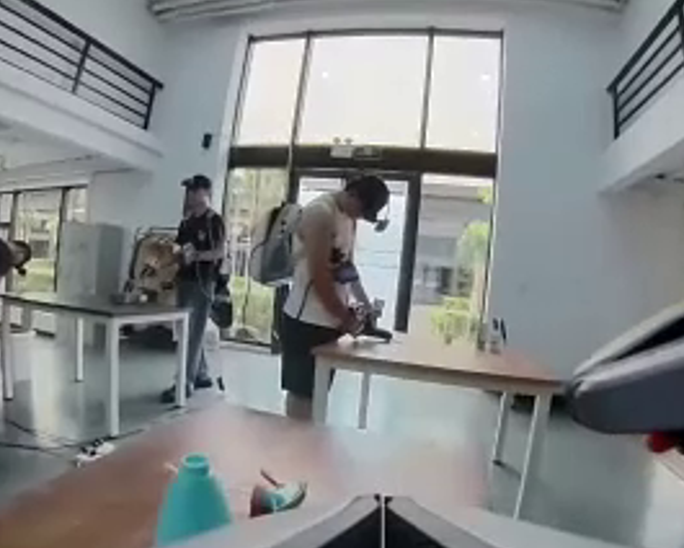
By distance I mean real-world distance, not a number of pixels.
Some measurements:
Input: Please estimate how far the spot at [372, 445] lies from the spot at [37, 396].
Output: Straight line: 9.8 ft.
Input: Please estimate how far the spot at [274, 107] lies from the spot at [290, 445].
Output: Straight line: 16.5 ft.
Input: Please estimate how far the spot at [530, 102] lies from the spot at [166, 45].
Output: Straight line: 16.3 ft.
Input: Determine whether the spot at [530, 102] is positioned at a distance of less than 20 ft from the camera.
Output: Yes
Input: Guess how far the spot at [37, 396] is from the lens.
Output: The depth is 8.2 ft.
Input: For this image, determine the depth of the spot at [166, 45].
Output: About 17.0 ft from the camera.
